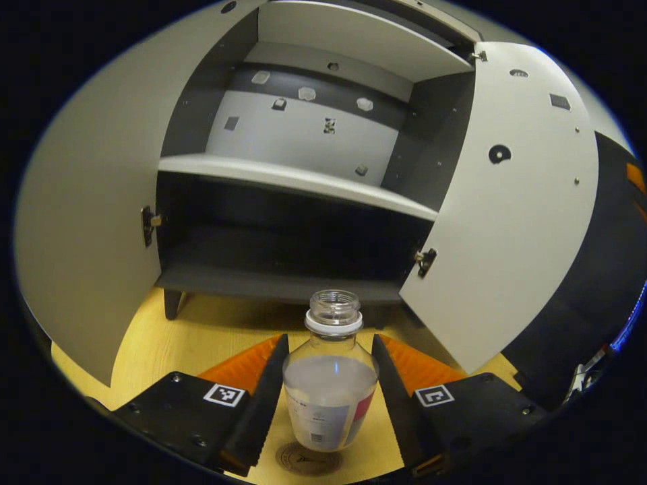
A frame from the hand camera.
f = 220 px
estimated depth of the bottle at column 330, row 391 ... 8.8cm.
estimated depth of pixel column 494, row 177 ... 21.7cm.
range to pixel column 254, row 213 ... 47.3cm.
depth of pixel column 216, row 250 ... 34.2cm.
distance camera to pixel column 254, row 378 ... 8.5cm.
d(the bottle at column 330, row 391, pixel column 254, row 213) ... 44.8cm.
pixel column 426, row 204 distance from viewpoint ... 37.2cm.
